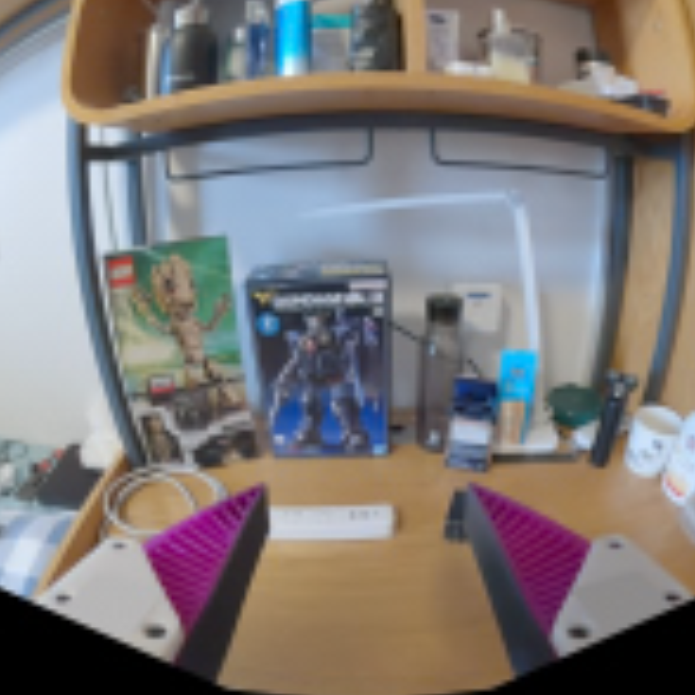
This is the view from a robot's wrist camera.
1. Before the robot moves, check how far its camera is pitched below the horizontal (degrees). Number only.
23
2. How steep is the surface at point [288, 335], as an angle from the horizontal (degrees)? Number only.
86
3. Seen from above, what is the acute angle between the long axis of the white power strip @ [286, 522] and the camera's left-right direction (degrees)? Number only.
1
